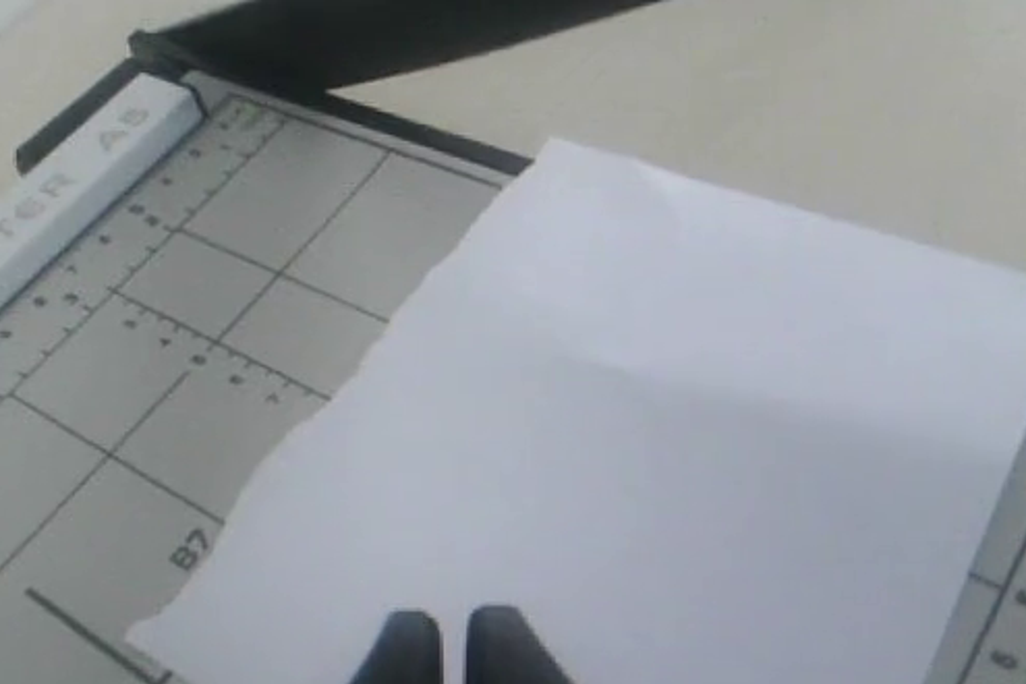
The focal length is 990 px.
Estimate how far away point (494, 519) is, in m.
0.164
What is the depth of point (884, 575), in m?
0.146
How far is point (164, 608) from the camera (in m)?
0.168
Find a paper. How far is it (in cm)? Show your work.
Pixel: (664, 459)
Edges: (333, 399), (940, 639)
Size in the image = sqrt((940 - 333)^2 + (639 - 399)^2) = 653 px
Physical size: about 10.6 cm
Distance from the camera = focal length * physical size / size in the image = 990 * 10.6 / 653 = 16.1 cm
